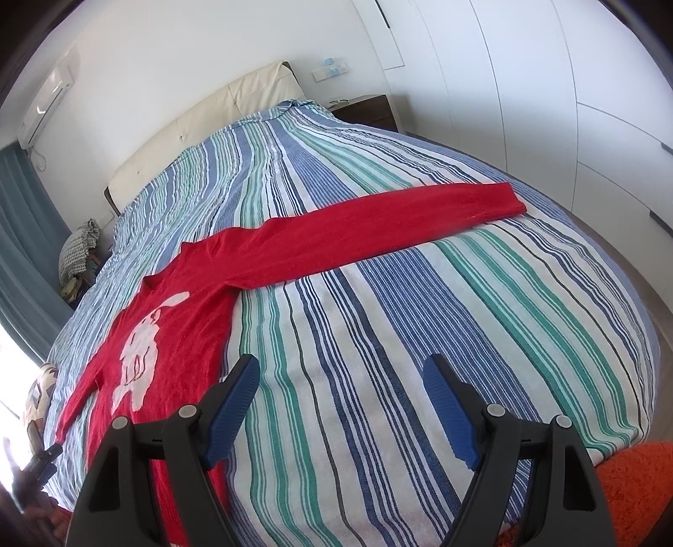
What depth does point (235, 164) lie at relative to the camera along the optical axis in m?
1.038

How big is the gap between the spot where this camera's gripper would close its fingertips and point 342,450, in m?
0.063

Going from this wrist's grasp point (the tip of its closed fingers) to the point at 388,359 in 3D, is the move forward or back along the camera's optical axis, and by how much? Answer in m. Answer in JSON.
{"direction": "forward", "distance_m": 0.043}

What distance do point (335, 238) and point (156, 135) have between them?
1849 millimetres

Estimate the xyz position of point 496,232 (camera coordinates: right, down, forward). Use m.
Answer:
(0.139, -0.051, 0.195)

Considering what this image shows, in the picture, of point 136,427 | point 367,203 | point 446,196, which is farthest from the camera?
point 367,203

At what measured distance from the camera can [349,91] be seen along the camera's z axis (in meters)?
1.466

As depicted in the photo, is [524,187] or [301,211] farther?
[301,211]

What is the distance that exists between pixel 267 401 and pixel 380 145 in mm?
432

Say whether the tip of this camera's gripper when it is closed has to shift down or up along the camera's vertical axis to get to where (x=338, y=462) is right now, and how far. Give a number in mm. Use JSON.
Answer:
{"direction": "down", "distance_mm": 69}

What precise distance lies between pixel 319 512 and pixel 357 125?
2.785ft

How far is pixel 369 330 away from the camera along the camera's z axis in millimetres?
193

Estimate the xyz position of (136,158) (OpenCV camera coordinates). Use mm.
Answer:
(-1441, -936, 1243)

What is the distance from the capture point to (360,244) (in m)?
0.255

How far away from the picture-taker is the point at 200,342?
245mm

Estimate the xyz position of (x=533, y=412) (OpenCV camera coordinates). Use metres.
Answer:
(0.113, 0.071, 0.107)

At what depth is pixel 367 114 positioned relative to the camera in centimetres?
131.6

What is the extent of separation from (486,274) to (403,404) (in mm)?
116

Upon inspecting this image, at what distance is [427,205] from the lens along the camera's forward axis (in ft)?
0.831

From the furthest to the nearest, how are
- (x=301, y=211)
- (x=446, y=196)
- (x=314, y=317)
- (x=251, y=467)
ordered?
(x=301, y=211), (x=446, y=196), (x=314, y=317), (x=251, y=467)

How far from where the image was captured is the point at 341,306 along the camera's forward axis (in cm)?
21.7

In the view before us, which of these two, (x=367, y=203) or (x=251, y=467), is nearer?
(x=251, y=467)

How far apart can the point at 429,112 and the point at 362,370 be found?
166.1 centimetres

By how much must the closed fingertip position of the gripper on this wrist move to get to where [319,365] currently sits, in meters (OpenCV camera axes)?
(-0.016, 0.019, 0.056)

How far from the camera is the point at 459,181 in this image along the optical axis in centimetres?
27.3

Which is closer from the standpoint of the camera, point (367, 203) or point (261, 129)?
point (367, 203)

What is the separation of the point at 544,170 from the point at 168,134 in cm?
208.1
